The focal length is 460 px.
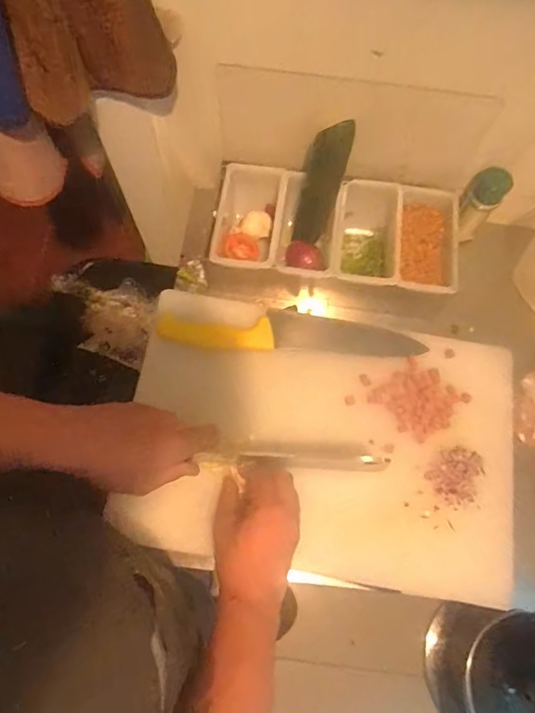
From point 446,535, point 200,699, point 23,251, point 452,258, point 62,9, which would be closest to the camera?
point 200,699

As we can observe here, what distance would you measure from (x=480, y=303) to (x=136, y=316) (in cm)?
63.2

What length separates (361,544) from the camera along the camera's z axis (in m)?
0.500

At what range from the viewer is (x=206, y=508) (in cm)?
51.0

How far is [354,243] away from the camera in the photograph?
1.966 ft

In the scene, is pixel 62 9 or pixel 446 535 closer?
pixel 62 9

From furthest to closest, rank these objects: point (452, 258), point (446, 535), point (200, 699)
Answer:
1. point (452, 258)
2. point (446, 535)
3. point (200, 699)

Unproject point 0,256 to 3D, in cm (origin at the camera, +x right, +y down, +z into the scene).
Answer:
(-94.9, -35.5, 164.5)

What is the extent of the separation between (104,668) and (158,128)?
0.539 metres

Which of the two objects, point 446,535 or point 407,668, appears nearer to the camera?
point 446,535

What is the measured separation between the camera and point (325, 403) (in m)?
0.545

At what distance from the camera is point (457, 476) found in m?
0.519

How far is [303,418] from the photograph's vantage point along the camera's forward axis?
1.771ft

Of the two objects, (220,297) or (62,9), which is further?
(220,297)

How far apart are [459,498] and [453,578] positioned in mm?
83

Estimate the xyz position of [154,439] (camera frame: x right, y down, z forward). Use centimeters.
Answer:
(-10.1, 7.4, 41.5)

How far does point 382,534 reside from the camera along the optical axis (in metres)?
0.504

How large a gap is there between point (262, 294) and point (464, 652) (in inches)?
38.95

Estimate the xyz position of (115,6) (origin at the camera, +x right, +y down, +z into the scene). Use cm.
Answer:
(-13.2, -30.4, 40.1)

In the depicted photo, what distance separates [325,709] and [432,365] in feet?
3.258

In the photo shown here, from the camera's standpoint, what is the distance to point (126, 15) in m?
0.409

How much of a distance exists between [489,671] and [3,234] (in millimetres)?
1895

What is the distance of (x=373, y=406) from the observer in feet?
1.788
